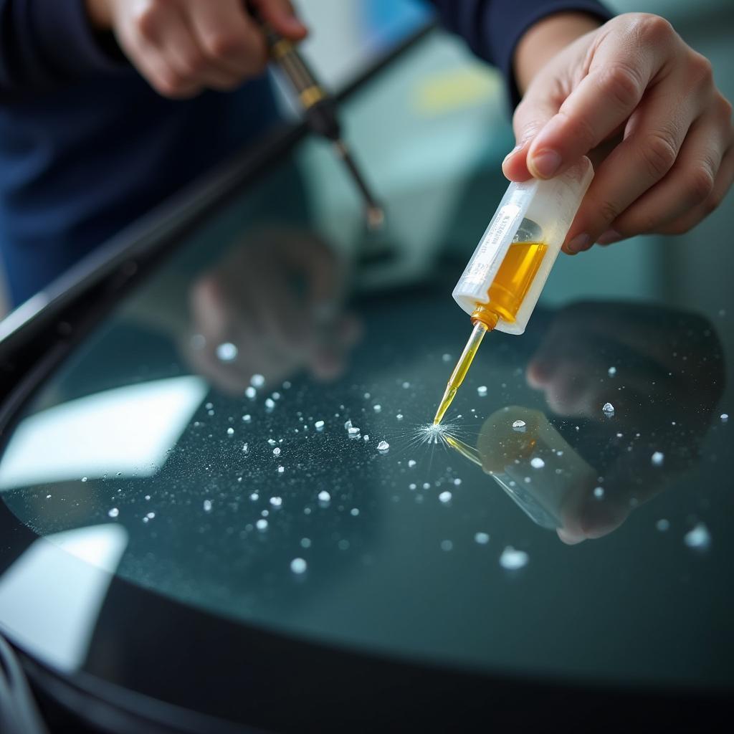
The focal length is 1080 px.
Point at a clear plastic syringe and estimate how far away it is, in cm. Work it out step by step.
Pixel: (515, 261)
Endpoints: (433, 421), (585, 157)
Size in the image = √((585 - 433)² + (421 - 157)²) = 305 px
True size ≈ 11.5 cm
Depth = focal length · true size / size in the image = 1080 · 11.5 / 305 = 40.7 cm
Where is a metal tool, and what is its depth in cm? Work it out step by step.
Pixel: (319, 113)
Endpoints: (253, 11), (383, 223)
Size in the image = √((383 - 253)² + (223 - 11)²) = 249 px
True size ≈ 13.0 cm
Depth = focal length · true size / size in the image = 1080 · 13.0 / 249 = 56.4 cm
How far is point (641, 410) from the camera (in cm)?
39.1
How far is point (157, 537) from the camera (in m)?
0.37
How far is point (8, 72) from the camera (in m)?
0.59
